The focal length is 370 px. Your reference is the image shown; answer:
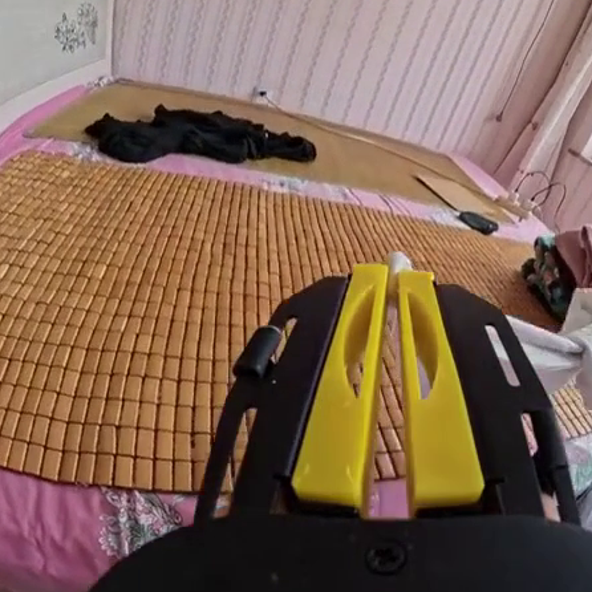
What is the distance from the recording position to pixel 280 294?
81.5 cm

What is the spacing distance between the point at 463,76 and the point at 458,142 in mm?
470

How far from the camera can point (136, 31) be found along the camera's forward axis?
5.497ft

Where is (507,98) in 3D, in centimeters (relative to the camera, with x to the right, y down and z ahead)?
(138.9, -136.2, 204.5)

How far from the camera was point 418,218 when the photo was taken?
1.283 metres

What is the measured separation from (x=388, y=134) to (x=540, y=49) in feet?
4.140

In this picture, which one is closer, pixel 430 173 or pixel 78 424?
pixel 78 424

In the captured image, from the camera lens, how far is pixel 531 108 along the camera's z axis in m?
2.068

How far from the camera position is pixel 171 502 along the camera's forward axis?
45.4cm

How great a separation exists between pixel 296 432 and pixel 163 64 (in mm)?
2286

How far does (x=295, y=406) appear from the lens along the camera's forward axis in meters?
0.079

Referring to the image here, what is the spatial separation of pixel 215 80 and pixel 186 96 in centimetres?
24.4

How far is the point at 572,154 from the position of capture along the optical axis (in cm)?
187.2

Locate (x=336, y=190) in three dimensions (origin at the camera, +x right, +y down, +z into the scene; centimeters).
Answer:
(13.5, -37.2, 129.6)

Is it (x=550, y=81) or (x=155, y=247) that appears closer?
(x=155, y=247)

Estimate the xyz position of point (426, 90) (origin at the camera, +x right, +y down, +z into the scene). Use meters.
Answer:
(0.764, -1.289, 2.020)

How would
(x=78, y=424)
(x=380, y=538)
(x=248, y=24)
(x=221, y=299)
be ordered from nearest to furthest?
(x=380, y=538) → (x=78, y=424) → (x=221, y=299) → (x=248, y=24)

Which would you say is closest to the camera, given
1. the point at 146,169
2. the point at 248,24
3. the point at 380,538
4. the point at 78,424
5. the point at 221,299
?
the point at 380,538

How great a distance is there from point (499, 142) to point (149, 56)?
236.0cm

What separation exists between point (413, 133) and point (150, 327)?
2146mm

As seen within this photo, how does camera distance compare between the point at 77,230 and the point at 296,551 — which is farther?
the point at 77,230

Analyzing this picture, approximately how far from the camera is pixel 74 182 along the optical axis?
37.66 inches

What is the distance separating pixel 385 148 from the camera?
6.202 feet
